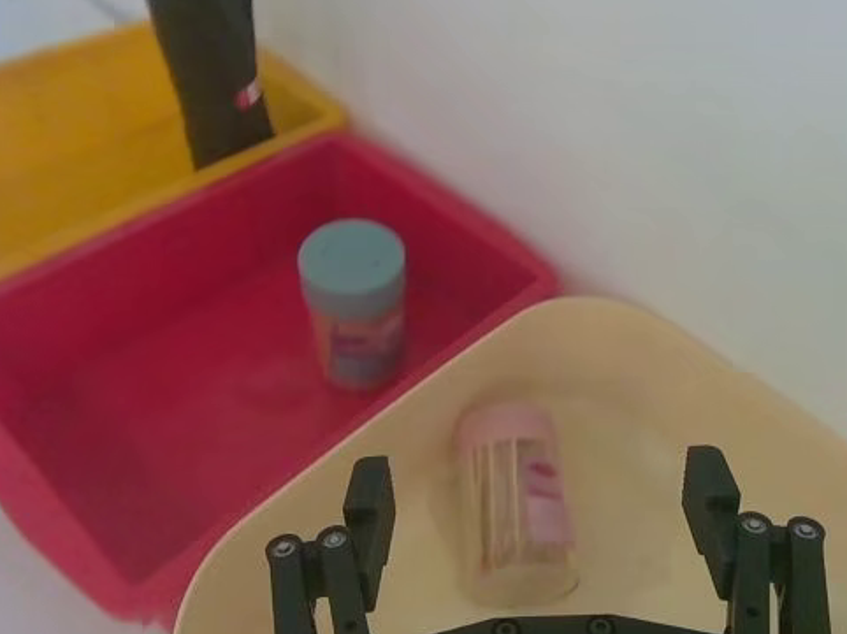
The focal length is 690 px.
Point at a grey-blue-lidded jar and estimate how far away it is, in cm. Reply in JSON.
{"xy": [350, 260], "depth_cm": 31.8}
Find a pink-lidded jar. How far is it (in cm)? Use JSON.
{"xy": [517, 533], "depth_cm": 28.5}
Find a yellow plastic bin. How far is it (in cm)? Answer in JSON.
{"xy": [64, 137], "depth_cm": 45.4}
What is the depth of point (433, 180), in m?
0.408
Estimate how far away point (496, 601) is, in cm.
30.1
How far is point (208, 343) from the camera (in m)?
0.379
